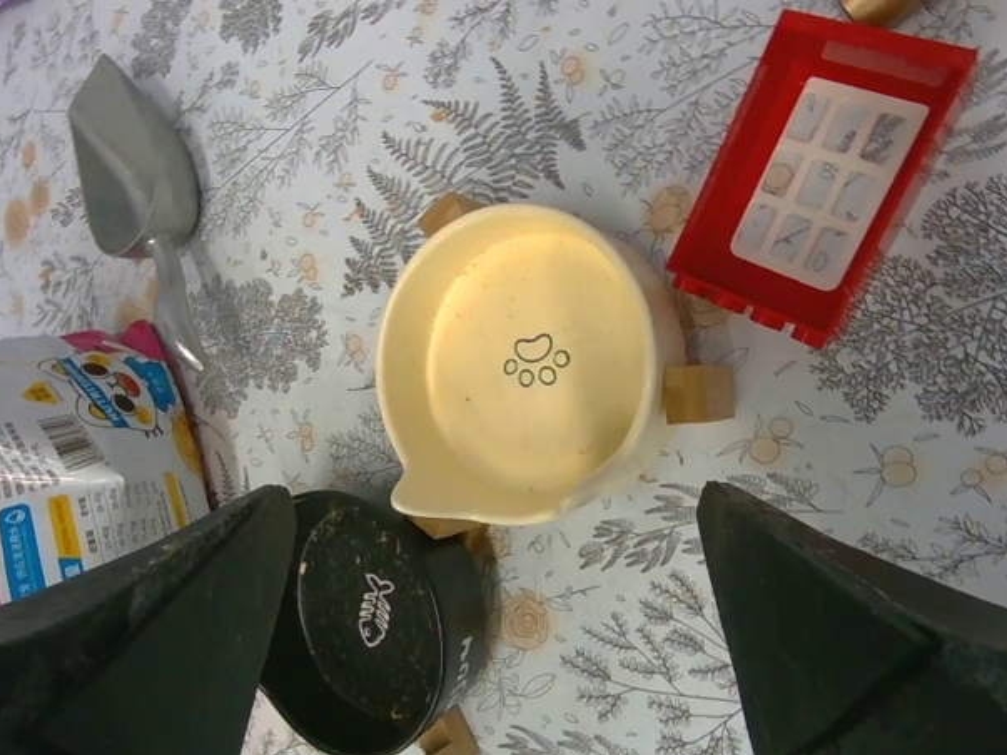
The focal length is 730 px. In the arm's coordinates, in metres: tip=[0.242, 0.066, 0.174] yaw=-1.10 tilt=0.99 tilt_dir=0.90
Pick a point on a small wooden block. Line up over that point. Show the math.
Small wooden block: at (697, 385)
Going straight down, the gripper lands at: (723, 449)
Offset right in the picture ≈ 0.004 m
Offset up in the picture ≈ 0.025 m
Picture right, in the arm's axes = (cos(yaw), sin(yaw)) = (cos(-1.10), sin(-1.10)) = (0.454, -0.891)
Picture up, in the arm's axes = (-sin(yaw), cos(yaw)) = (0.891, 0.454)
Move = offset right × picture right + offset up × picture up = 0.004 × (0.454, -0.891) + 0.025 × (0.891, 0.454) = (0.024, 0.008) m
Target = tip + move = (0.242, 0.066) + (0.024, 0.008) = (0.266, 0.074) m
Length of the move = √(0.024² + 0.008²) = 0.025 m
Lined up before the move (within 0.02 m)? 0.025 ≥ 0.02, so no
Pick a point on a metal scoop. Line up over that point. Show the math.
Metal scoop: at (131, 151)
Going straight down, the gripper lands at: (723, 449)
Offset right in the picture ≈ -0.357 m
Offset up in the picture ≈ 0.178 m
Picture right, in the arm's axes = (cos(yaw), sin(yaw)) = (cos(-1.10), sin(-1.10)) = (0.454, -0.891)
Picture up, in the arm's axes = (-sin(yaw), cos(yaw)) = (0.891, 0.454)
Move = offset right × picture right + offset up × picture up = -0.357 × (0.454, -0.891) + 0.178 × (0.891, 0.454) = (-0.003, 0.399) m
Target = tip + move = (0.242, 0.066) + (-0.003, 0.399) = (0.239, 0.465) m
Length of the move = √((-0.003)² + 0.399²) = 0.399 m
Lined up before the move (within 0.02 m)? 0.399 ≥ 0.02, so no
